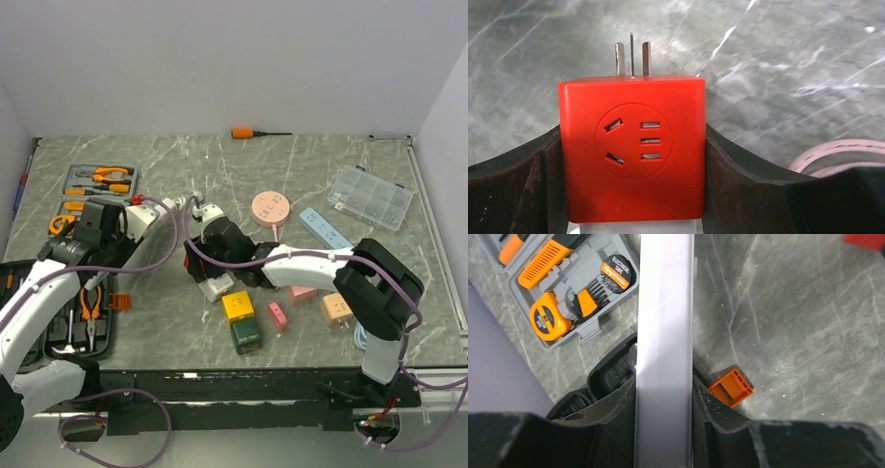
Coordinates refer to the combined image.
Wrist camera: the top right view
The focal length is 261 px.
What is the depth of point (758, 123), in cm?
17.7
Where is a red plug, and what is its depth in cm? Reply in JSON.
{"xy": [632, 150], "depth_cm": 10.2}
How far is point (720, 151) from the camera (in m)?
0.093
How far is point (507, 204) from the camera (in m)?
0.067
